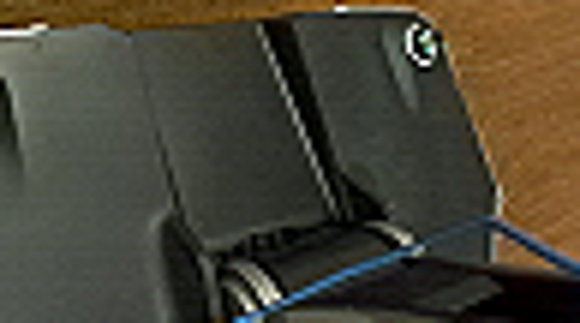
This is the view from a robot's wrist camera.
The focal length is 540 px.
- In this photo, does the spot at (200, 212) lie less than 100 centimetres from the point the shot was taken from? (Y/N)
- Y.
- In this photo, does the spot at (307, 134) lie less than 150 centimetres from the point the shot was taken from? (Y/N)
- Y.
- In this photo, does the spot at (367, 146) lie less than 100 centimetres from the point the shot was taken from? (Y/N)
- Y.
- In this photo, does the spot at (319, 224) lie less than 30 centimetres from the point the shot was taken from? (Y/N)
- N.
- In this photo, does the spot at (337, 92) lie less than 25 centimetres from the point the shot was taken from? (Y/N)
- N.
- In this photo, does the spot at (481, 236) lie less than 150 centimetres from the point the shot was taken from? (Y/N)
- Y.
